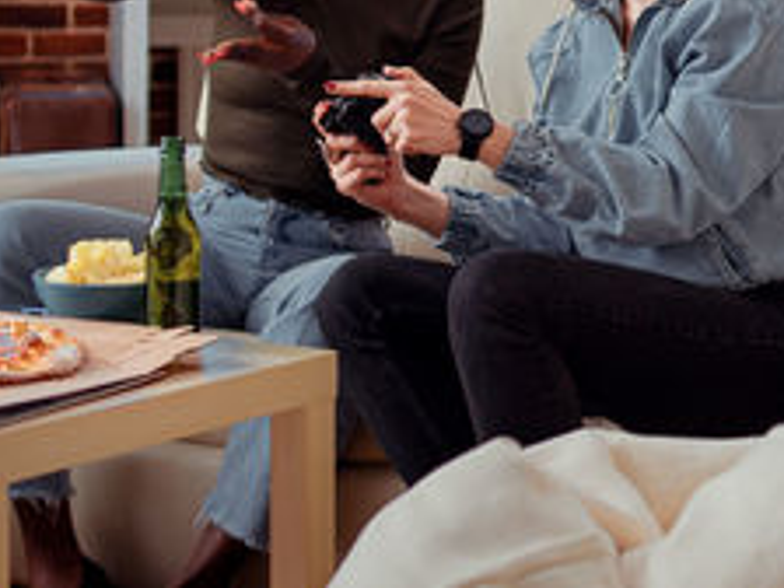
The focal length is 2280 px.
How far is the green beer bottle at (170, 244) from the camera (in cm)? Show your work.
Edges: (173, 136), (170, 328)
Physical size ≈ 19.6 cm
Apparent size = √((173 - 170)² + (328 - 136)²) = 192 px
Depth = focal length × physical size / apparent size = 2280 × 19.6 / 192 = 232.8 cm
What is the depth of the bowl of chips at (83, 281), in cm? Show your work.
Edges: (34, 280), (145, 280)
Physical size ≈ 11.1 cm
Apparent size = 145 - 34 = 111 px
Depth = focal length × physical size / apparent size = 2280 × 11.1 / 111 = 228.0 cm
